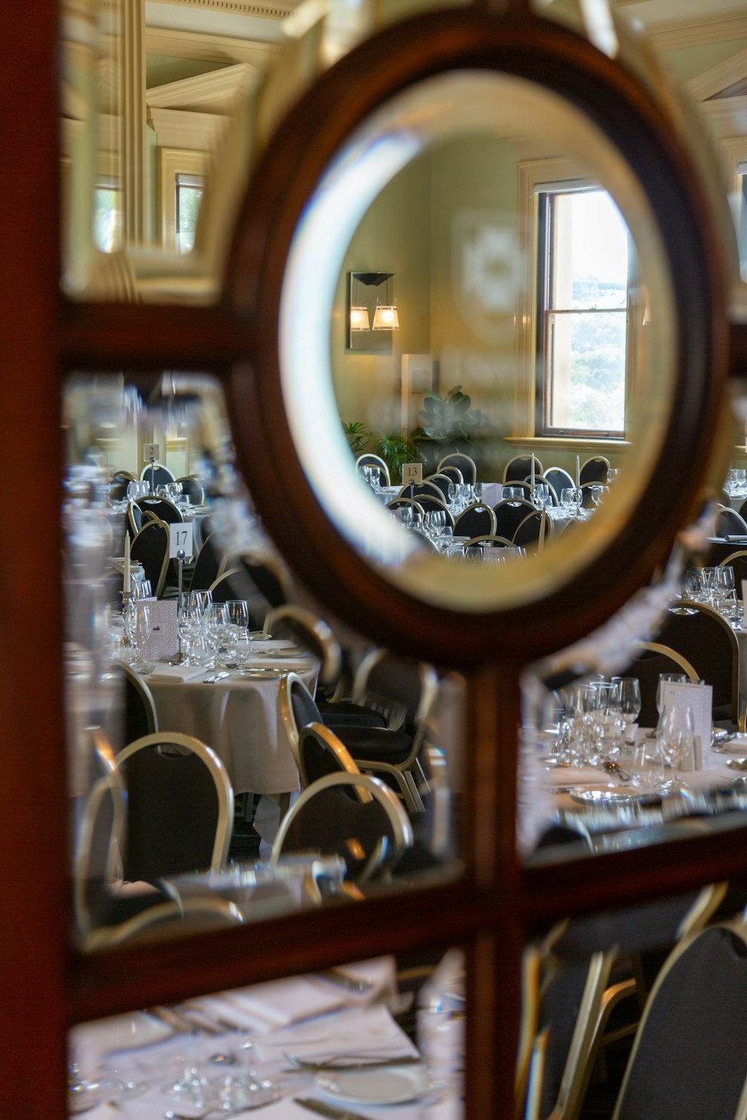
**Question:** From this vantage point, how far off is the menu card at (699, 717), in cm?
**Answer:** 426.5 cm.

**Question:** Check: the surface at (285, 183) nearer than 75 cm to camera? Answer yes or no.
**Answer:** No.

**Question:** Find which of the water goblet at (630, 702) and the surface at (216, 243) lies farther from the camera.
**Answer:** The water goblet at (630, 702).

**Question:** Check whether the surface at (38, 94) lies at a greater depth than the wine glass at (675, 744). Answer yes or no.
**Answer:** No.

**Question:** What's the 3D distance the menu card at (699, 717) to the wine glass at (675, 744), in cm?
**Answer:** 8.1 cm.

